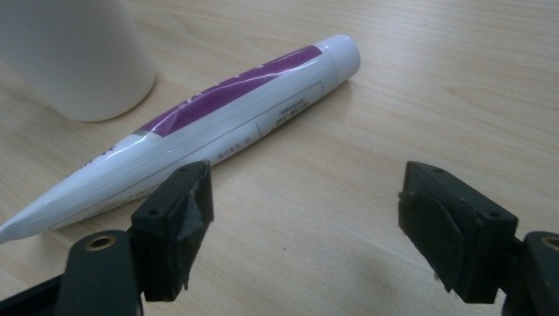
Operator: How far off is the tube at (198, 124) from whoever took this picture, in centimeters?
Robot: Estimated at 14.6 cm.
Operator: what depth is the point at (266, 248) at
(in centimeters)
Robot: Around 13.3 cm.
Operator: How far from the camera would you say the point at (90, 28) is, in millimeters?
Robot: It's 150 mm away.
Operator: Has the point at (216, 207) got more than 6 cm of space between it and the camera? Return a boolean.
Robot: True
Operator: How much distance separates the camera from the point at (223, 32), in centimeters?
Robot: 23.1 cm.
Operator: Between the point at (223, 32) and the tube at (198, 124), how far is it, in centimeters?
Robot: About 12.0 cm apart.
